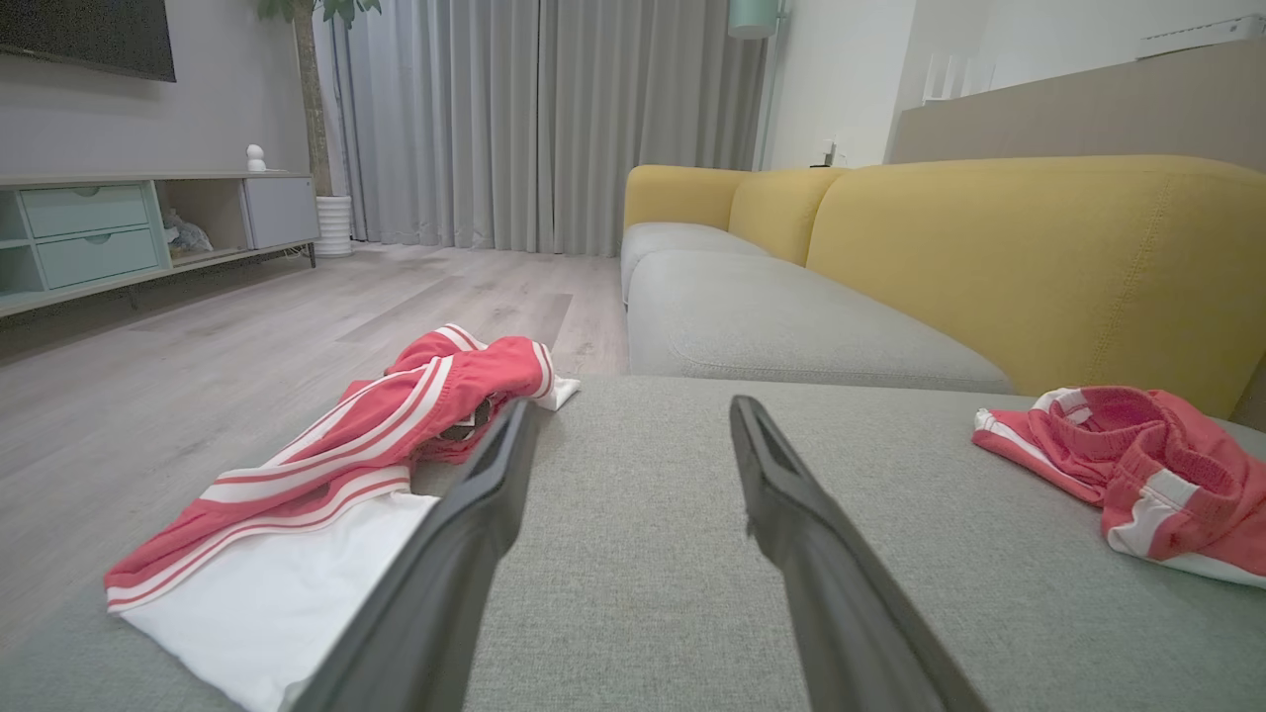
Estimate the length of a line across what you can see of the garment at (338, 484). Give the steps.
Actual size ≈ 25.5 cm
Endpoints: (178, 657), (474, 339)
Size in pixels = sqrt((474 - 178)^2 + (657 - 339)^2) = 434 px
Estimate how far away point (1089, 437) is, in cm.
33.5
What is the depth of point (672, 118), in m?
3.466
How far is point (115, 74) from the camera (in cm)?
178.9
